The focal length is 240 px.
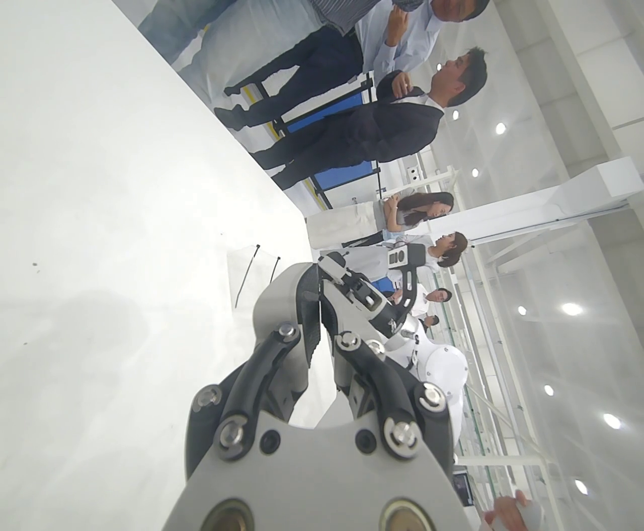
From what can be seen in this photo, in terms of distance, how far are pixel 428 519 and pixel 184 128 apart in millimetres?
420

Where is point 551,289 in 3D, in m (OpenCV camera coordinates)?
(3.021, 0.174, 2.838)

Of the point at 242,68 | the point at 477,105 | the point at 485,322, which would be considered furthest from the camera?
the point at 485,322

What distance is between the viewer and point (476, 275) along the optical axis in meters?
3.848

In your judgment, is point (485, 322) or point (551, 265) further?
point (485, 322)

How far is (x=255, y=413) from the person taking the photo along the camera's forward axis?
6.6 centimetres

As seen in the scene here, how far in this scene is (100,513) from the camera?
0.143m

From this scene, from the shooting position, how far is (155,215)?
249mm

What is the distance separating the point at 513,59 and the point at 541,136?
0.980 m

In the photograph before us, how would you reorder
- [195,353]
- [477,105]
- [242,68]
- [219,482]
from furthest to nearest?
1. [477,105]
2. [242,68]
3. [195,353]
4. [219,482]

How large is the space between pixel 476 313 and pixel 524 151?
8.142ft

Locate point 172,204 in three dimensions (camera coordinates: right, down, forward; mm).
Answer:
(-164, -83, 273)

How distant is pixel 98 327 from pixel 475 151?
180.86 inches

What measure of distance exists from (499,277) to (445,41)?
3755mm

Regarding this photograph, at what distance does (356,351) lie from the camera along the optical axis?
0.084 metres

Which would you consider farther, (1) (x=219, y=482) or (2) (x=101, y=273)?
(2) (x=101, y=273)

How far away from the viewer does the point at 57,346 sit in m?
0.149

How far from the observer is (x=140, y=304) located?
213mm

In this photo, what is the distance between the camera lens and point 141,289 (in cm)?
21.8

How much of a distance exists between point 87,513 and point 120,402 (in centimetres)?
7.2

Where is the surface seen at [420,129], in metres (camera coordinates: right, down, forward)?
(0.512, -0.689, 1.091)

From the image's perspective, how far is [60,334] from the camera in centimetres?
15.2

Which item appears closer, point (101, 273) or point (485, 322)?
point (101, 273)
